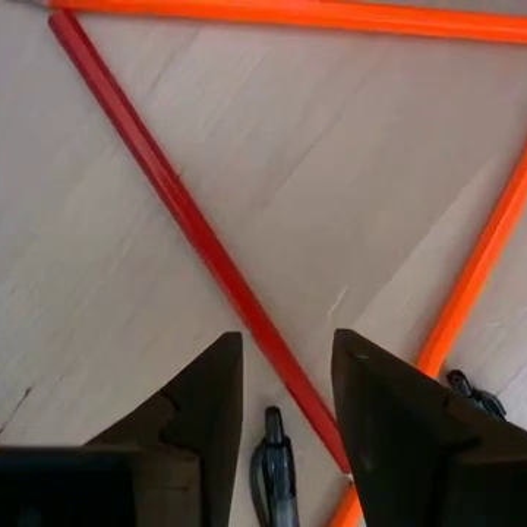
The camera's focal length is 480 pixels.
If x increases rightward in the image, is the image x of the orange pencil at 510,22 minus the image x of the thin red pencil at 70,34 negative or positive? Answer: positive
Suppose the thin red pencil at 70,34 stays put and the orange pencil at 510,22 is blown toward it. Would the orange pencil at 510,22 drift to the right in the photo? Answer: no
